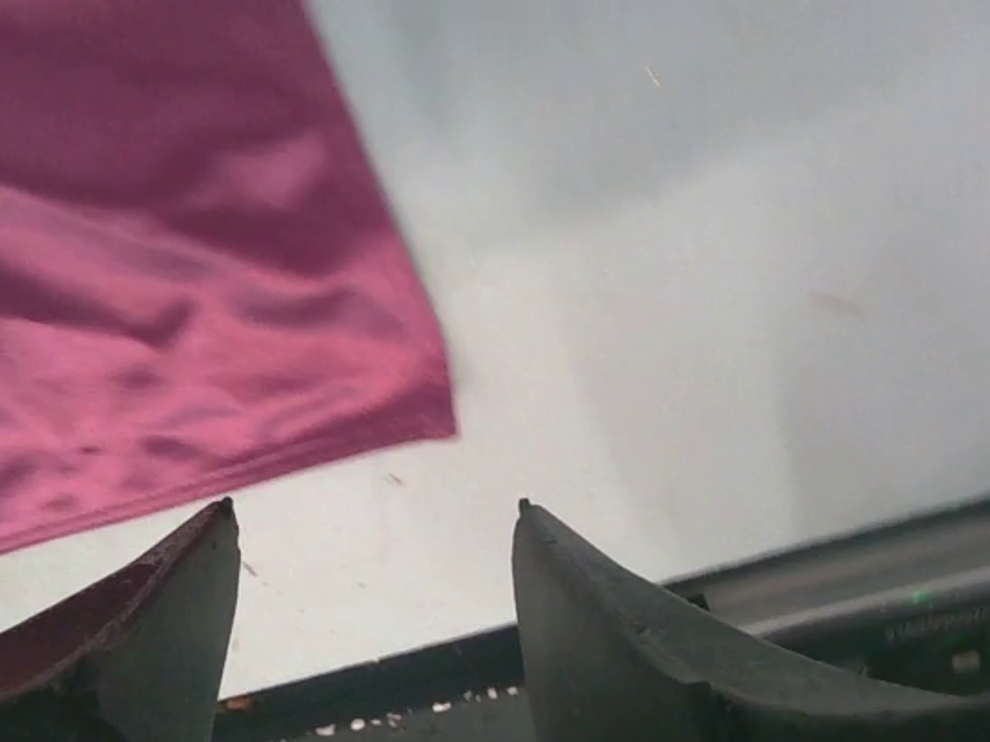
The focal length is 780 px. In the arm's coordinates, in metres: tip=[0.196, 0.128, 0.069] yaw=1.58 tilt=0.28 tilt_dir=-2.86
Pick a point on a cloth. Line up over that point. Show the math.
Cloth: at (17, 297)
Going straight down, the gripper lands at: (394, 362)
Error right in the picture ≈ -0.094 m
Error up in the picture ≈ 0.016 m
Picture right, in the arm's axes = (cos(yaw), sin(yaw)) = (cos(1.58), sin(1.58)) = (-0.009, 1.000)
Picture up, in the arm's axes = (-sin(yaw), cos(yaw)) = (-1.000, -0.009)
Move = error right × picture right + error up × picture up = -0.094 × (-0.009, 1.000) + 0.016 × (-1.000, -0.009) = (-0.015, -0.094) m
Goal = tip + move = (0.196, 0.128) + (-0.015, -0.094) = (0.181, 0.034) m
Distance to move = √((-0.015)² + (-0.094)²) = 0.095 m
Lined up to begin with (within 0.02 m)? 0.095 ≥ 0.02, so no
